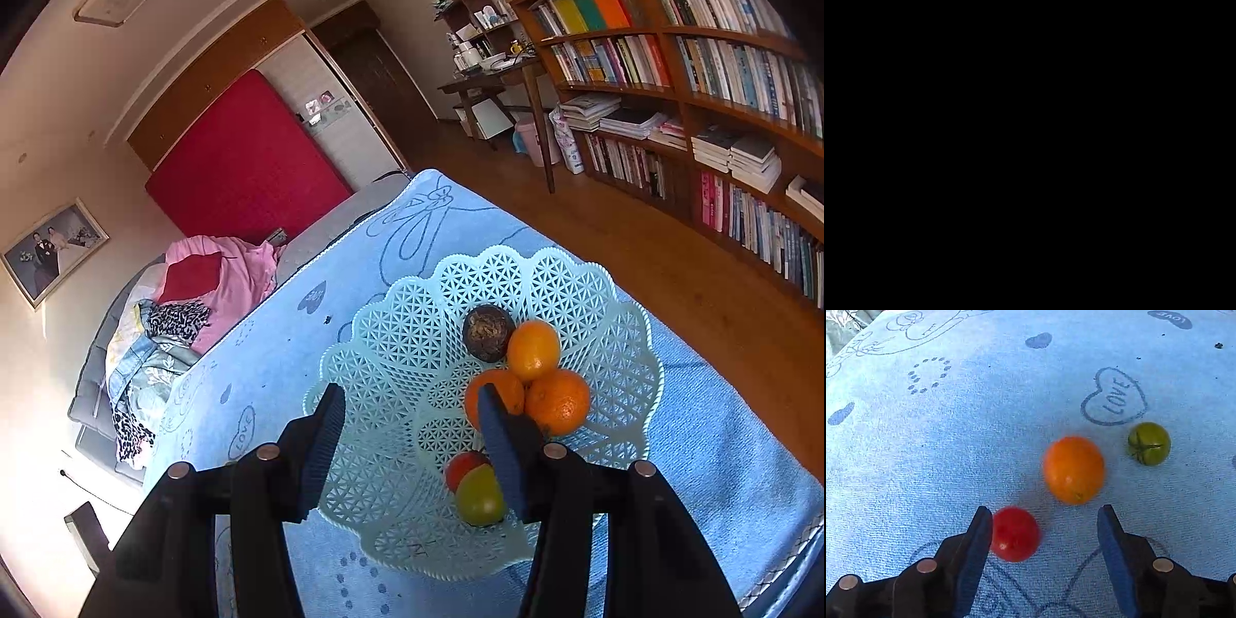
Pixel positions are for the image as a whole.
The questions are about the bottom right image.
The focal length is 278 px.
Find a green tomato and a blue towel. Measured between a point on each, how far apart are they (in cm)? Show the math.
Green tomato: pixel (1149, 443), depth ~ 16.6 cm
Blue towel: pixel (957, 414), depth ~ 22.0 cm
Difference across the image ~ 13.9 cm
Depth difference = 22.0 - 16.6 = 5.4 cm
Straight-line distance = sqrt(difference across the image**2 + depth difference**2) = sqrt(13.9**2 + 5.4**2) = 14.9 cm
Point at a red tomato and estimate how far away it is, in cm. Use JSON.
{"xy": [1015, 533], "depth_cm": 13.1}
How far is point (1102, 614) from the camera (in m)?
0.118
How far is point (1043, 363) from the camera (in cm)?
27.0
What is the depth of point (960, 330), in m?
0.334
